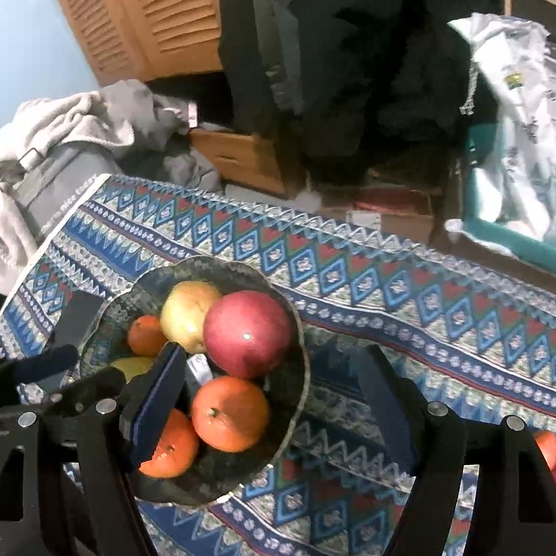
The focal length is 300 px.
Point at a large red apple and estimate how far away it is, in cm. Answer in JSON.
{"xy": [247, 328], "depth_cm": 21.2}
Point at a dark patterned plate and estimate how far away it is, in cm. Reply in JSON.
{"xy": [215, 474], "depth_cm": 20.8}
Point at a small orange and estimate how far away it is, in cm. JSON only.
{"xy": [176, 452], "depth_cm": 19.7}
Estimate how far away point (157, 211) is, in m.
0.402
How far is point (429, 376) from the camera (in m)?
0.218
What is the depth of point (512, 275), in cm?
33.3
